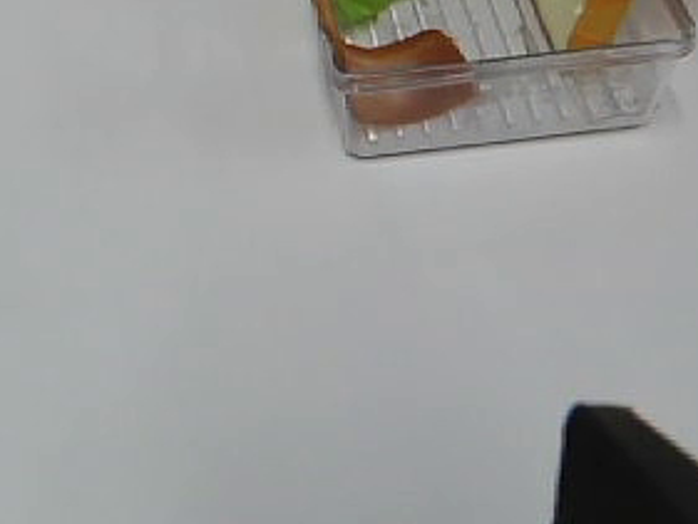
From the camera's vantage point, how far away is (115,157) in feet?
1.55

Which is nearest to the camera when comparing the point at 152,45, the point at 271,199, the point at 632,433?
the point at 632,433

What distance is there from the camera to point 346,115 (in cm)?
46.3

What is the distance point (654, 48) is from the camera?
0.45m

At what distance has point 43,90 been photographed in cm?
49.3

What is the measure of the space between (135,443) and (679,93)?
0.851ft

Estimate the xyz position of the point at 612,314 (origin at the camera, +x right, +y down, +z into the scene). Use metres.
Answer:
(0.091, 0.018, 0.437)

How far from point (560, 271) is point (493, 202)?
3.8cm

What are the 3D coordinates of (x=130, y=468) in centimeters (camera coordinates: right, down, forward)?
(-7.0, 6.6, 39.4)

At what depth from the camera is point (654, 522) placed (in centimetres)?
9.9

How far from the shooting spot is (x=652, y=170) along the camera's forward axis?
0.48 meters

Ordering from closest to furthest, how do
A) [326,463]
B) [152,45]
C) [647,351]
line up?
[326,463] < [647,351] < [152,45]

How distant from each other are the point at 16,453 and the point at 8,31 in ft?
0.67

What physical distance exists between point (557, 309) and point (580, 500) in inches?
12.84

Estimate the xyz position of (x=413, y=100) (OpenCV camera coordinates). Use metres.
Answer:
(0.024, -0.060, 0.456)

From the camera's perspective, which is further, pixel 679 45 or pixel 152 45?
pixel 152 45

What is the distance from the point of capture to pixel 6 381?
41.1 cm

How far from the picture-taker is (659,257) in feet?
1.48

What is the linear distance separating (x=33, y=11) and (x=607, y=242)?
0.856 feet

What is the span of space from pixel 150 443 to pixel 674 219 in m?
0.21

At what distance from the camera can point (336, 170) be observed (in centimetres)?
47.3

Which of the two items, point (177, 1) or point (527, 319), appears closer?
point (527, 319)

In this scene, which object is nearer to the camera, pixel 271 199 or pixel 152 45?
pixel 271 199
